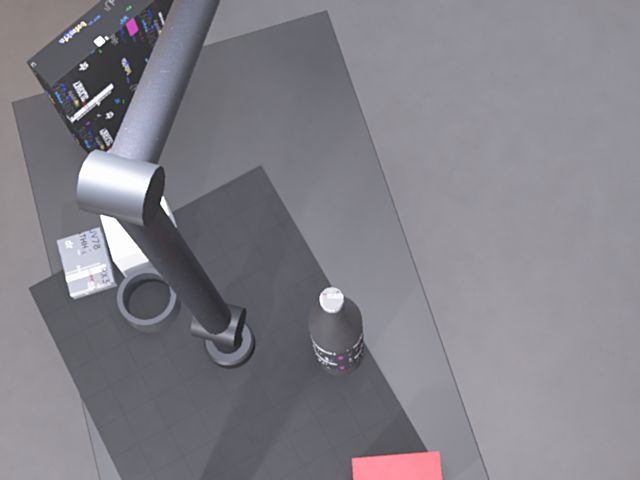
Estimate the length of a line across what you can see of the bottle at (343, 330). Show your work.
True size ≈ 7.4 cm
Endpoints: (310, 333), (362, 329)
Size in the image = √((362 - 310)² + (333 - 329)²) = 52 px
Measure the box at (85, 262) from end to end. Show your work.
True size ≈ 10.0 cm
Endpoints: (78, 234), (94, 292)
Size in the image = √((94 - 78)² + (292 - 234)²) = 60 px
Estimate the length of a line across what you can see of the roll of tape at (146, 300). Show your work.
True size ≈ 10.0 cm
Endpoints: (127, 277), (167, 327)
Size in the image = √((167 - 127)² + (327 - 277)²) = 64 px
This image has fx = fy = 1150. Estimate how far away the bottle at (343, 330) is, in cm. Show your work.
Depth = focal length · true size / size in the image = 1150 · 7.4 / 52 = 163.7 cm
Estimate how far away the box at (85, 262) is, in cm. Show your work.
Depth = focal length · true size / size in the image = 1150 · 10.0 / 60 = 191.7 cm
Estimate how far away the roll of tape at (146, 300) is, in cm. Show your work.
Depth = focal length · true size / size in the image = 1150 · 10.0 / 64 = 179.7 cm
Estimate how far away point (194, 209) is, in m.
1.873
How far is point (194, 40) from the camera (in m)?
1.182
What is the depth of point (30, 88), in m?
2.899
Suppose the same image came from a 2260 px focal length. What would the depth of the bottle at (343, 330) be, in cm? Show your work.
Depth = focal length · true size / size in the image = 2260 · 7.4 / 52 = 321.6 cm
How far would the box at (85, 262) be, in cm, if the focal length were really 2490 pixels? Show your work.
Depth = focal length · true size / size in the image = 2490 · 10.0 / 60 = 415.0 cm
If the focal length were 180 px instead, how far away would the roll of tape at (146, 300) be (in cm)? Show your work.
Depth = focal length · true size / size in the image = 180 · 10.0 / 64 = 28.1 cm
